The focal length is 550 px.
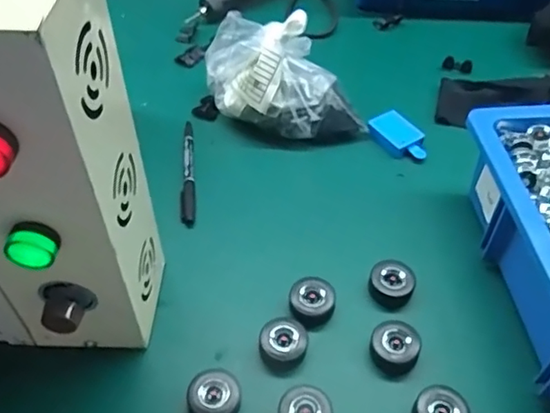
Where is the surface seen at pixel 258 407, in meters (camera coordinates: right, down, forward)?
(-0.012, 0.149, 0.410)

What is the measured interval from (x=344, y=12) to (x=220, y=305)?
48.0 centimetres

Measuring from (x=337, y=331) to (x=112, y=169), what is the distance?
23.0cm

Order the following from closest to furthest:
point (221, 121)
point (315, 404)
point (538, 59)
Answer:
1. point (315, 404)
2. point (221, 121)
3. point (538, 59)

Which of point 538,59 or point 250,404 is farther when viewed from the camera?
point 538,59

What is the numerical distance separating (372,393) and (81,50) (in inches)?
12.33

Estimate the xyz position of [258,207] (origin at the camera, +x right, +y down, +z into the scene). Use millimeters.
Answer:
(-16, 1, 540)

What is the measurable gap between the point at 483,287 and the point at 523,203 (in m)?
0.10

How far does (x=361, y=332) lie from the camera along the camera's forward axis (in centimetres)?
45.2

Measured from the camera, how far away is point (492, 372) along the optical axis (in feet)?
1.40

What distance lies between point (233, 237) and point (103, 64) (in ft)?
0.81

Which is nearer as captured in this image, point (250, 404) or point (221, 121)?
point (250, 404)

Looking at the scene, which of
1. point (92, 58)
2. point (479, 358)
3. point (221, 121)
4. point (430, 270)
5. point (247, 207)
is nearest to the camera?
point (92, 58)

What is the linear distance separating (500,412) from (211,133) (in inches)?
15.07

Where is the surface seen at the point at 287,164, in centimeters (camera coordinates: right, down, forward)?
(1.3, -4.4, 58.1)

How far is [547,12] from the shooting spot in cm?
68.2

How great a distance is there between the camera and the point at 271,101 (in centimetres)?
55.7

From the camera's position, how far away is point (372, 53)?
0.71 metres

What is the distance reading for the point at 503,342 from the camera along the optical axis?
0.44 m

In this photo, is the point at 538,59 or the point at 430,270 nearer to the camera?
the point at 430,270

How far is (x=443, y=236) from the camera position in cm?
51.2

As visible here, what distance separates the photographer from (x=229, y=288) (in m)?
0.48

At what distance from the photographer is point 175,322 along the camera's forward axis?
45.3cm
